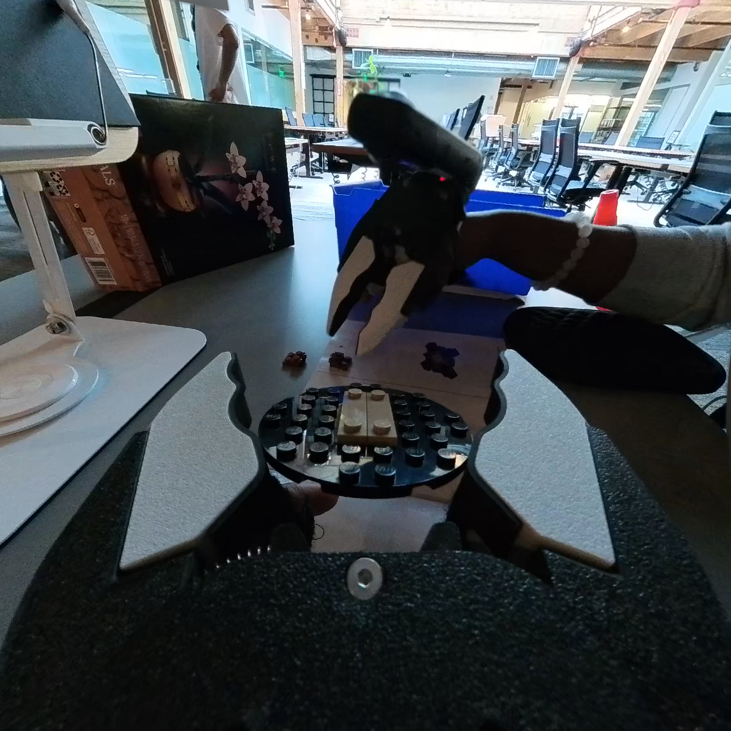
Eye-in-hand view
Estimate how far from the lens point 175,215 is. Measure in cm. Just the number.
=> 37.8
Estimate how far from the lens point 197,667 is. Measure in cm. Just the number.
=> 4.1
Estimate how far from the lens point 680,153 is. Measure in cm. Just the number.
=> 336.8
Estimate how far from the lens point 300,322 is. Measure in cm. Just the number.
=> 33.9
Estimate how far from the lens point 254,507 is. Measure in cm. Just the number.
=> 6.9
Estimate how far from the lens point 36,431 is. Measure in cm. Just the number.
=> 20.3
